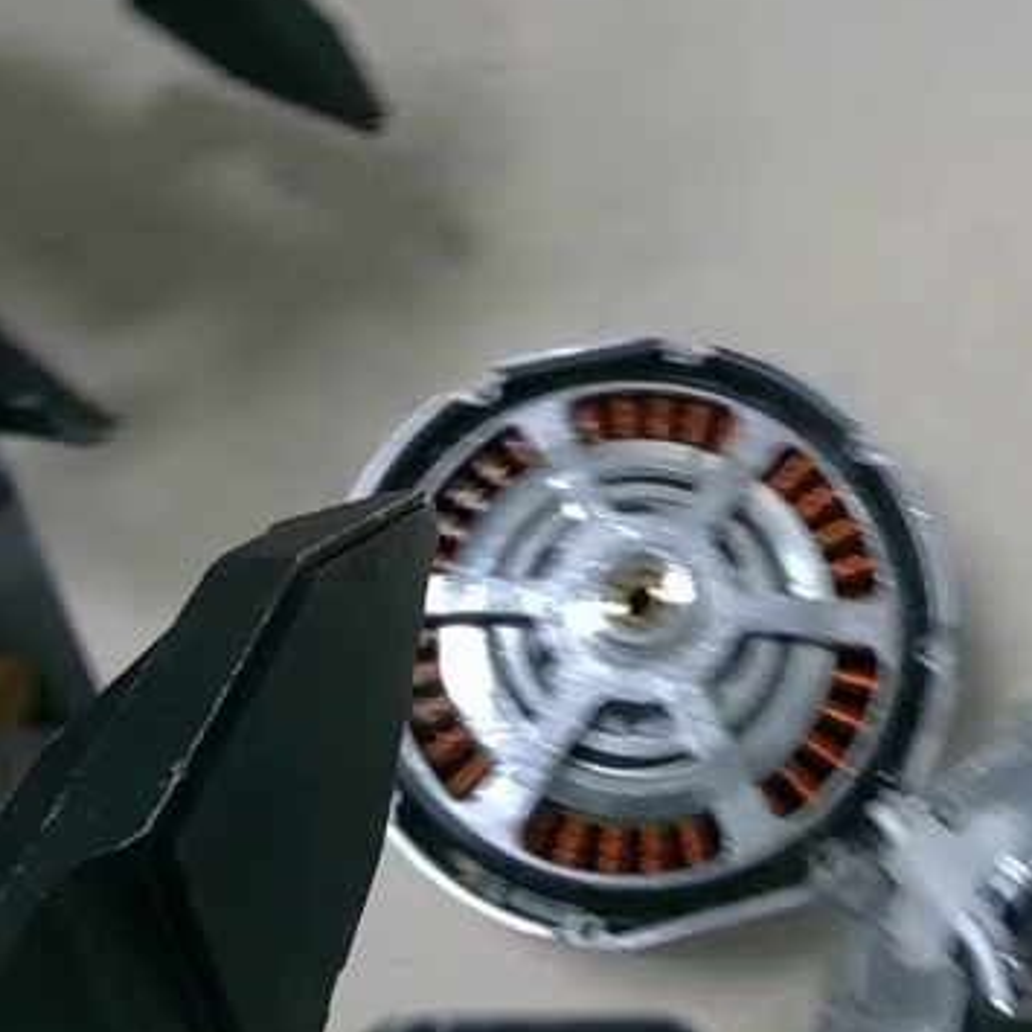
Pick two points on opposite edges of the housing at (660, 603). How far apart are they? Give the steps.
Physical size ≈ 9.3 cm
Opposite edges: (629, 344), (700, 927)
Apparent size = √((700 - 629)² + (927 - 344)²) = 587 px
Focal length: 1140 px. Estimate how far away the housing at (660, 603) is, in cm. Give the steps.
Depth = focal length × physical size / apparent size = 1140 × 9.3 / 587 = 18.1 cm
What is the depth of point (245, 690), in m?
0.07
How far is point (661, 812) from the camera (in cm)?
16.6
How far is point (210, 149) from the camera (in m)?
0.24
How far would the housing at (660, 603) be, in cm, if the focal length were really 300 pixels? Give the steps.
Depth = focal length × physical size / apparent size = 300 × 9.3 / 587 = 4.8 cm
